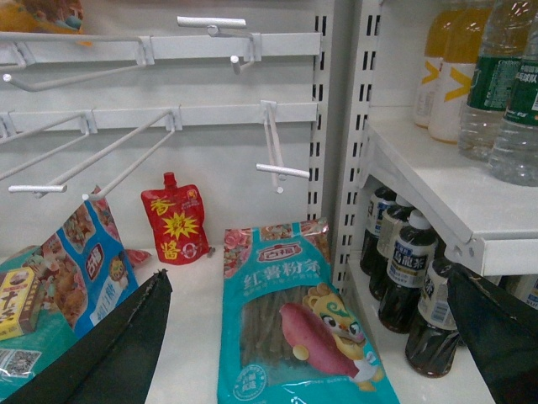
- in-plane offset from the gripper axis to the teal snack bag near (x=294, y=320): 2 centimetres right, 28 centimetres down
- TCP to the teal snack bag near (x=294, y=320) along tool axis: 23 centimetres
